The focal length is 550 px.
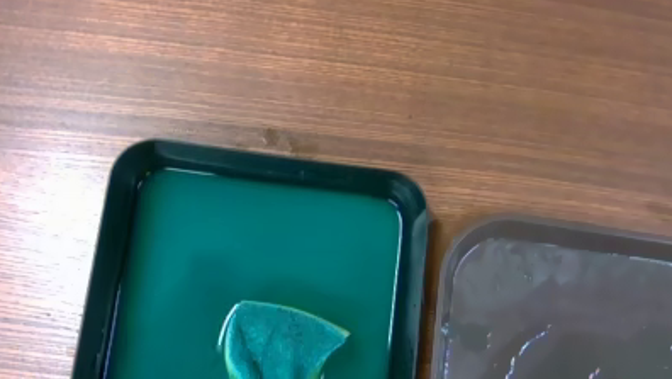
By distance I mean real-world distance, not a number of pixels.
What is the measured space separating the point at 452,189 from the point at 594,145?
0.357ft

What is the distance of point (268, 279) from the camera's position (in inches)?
13.49

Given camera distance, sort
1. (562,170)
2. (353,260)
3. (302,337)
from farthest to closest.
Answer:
(562,170) → (353,260) → (302,337)

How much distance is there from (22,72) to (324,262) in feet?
0.782

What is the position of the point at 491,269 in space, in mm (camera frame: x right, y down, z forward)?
(101, 52, 359)

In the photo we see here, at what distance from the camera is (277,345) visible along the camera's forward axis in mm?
306

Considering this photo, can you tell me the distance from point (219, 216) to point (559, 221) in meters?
0.218

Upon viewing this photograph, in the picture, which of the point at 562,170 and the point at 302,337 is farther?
the point at 562,170

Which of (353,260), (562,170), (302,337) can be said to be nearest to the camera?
(302,337)

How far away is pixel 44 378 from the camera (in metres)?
0.319

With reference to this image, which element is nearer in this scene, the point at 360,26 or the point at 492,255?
the point at 492,255

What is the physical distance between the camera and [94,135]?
359 mm

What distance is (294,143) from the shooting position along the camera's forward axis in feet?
1.214

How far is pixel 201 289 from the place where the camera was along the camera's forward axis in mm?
337

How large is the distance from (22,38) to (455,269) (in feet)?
1.076

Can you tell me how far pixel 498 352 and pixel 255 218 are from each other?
0.577 feet

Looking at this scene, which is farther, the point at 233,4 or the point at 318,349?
the point at 233,4

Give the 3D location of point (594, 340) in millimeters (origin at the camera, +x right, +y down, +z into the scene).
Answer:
(167, 98, 355)

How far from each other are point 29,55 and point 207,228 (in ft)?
0.564

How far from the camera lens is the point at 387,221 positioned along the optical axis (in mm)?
358

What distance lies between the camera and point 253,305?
1.013 ft

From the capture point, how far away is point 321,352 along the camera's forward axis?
30.8 cm

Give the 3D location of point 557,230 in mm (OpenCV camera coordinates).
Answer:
(143, 27, 360)
